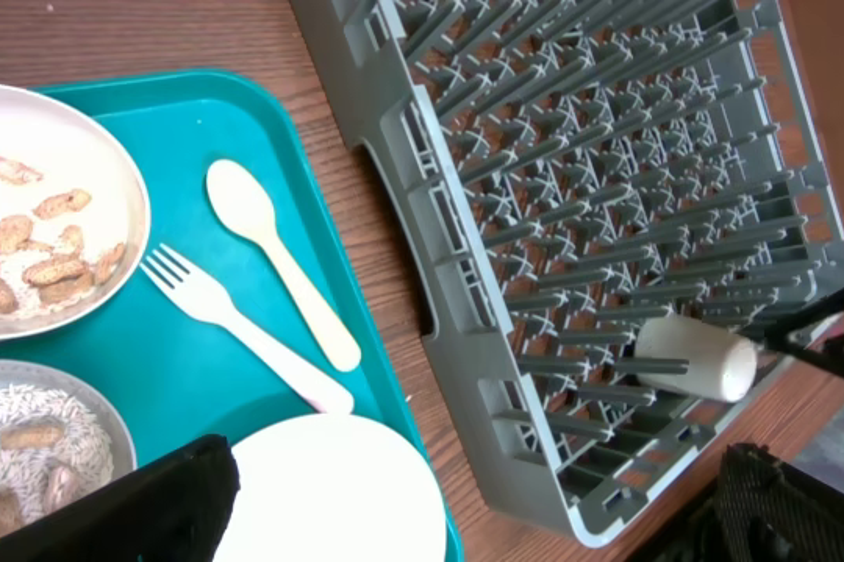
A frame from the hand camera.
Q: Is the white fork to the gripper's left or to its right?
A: left
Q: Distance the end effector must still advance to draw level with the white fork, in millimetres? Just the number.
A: 203
